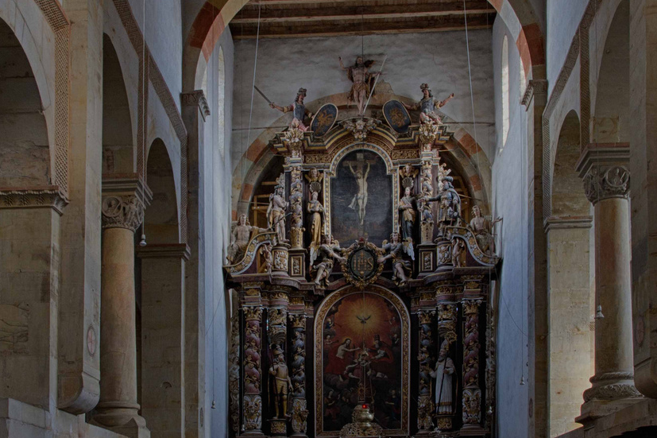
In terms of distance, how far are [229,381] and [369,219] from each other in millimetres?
4540

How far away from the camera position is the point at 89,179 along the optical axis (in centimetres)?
1357

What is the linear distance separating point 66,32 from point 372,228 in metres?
15.4

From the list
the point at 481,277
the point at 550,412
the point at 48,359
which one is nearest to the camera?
the point at 48,359

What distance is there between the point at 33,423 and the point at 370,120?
1725cm

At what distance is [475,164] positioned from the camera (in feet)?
92.0

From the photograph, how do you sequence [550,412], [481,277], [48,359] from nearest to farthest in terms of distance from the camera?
[48,359] < [550,412] < [481,277]

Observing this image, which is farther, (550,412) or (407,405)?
(407,405)

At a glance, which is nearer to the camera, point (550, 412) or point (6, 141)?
point (6, 141)

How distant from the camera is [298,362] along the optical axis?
90.2ft

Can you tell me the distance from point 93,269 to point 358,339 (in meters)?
14.7

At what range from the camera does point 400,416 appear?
1079 inches

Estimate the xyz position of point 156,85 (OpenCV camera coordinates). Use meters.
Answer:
(-2.38, -1.85, 18.55)

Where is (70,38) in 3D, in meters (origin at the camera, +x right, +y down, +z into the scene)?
(-2.63, -1.84, 13.60)

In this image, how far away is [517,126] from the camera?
23.3 meters

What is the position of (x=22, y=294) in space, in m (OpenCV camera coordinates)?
(-2.88, 0.71, 12.56)

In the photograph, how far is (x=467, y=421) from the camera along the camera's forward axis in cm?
2615

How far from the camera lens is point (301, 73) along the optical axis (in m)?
28.6

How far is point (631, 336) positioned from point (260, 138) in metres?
14.2

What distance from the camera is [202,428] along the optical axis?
21102 mm

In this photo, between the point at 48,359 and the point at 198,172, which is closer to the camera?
the point at 48,359

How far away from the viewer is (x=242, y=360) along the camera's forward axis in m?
27.1

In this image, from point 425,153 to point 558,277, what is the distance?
330 inches
